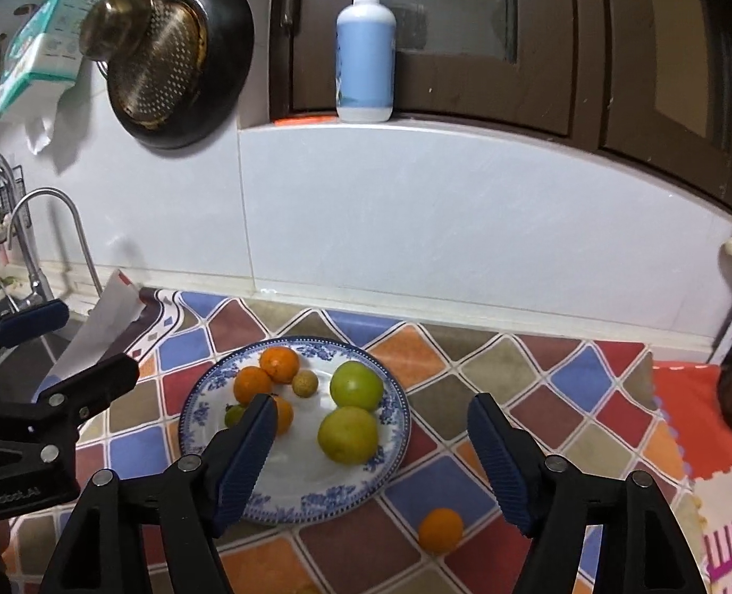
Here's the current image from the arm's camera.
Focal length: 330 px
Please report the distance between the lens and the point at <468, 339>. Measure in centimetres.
34.5 cm

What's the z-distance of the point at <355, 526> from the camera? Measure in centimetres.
20.3 cm

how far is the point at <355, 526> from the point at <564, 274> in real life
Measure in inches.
12.9 in

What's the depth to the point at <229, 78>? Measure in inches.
10.1 in

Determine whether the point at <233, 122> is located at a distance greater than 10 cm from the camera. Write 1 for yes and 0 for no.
1

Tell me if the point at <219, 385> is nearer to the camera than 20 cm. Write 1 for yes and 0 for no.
0

